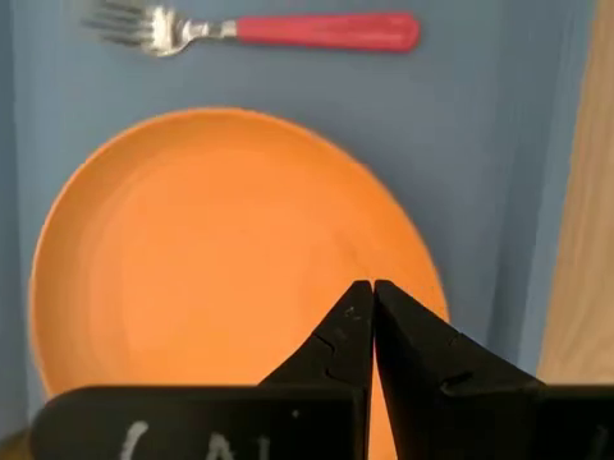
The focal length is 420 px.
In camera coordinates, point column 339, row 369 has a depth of 2.4 inches.
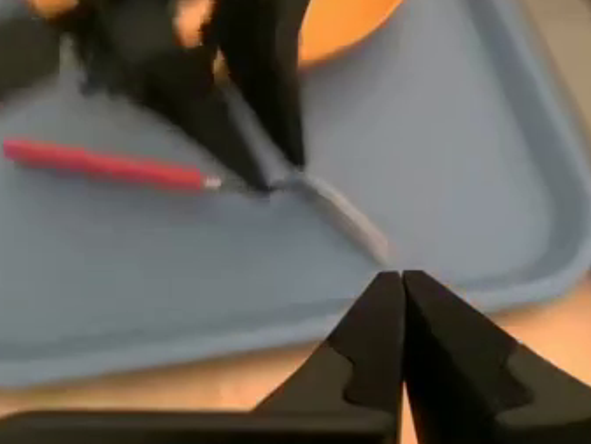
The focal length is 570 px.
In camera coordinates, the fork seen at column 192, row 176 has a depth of 11.4 inches.
